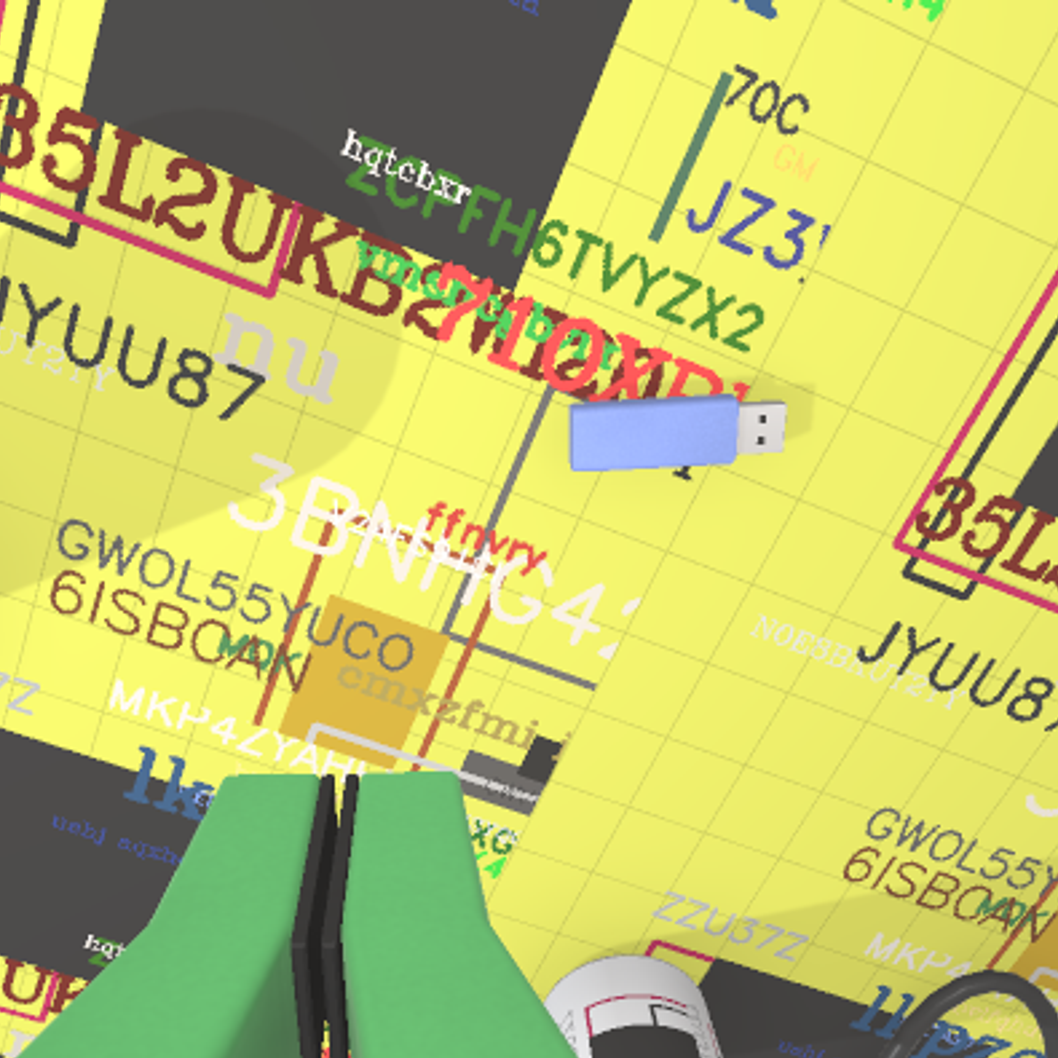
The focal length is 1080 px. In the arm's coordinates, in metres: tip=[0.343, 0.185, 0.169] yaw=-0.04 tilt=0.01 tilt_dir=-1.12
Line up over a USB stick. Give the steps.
USB stick: pixel (673, 432)
Going straight down, the gripper lands at: (400, 404)
Error right in the image ≈ 0.066 m
Error up in the image ≈ -0.006 m
Image right, in the arm's axes = (cos(yaw), sin(yaw)) = (cos(-0.04), sin(-0.04)) = (0.999, -0.040)
Image up, in the arm's axes = (-sin(yaw), cos(yaw)) = (0.040, 0.999)
Move = error right × image right + error up × image up = 0.066 × (0.999, -0.040) + (-0.006) × (0.040, 0.999) = (0.066, -0.009) m
Target = tip + move = (0.343, 0.185) + (0.066, -0.009) = (0.409, 0.176) m
Distance to move = √(0.066² + (-0.009)²) = 0.067 m
Lined up before the move (within 0.02 m)? 0.067 ≥ 0.02, so no
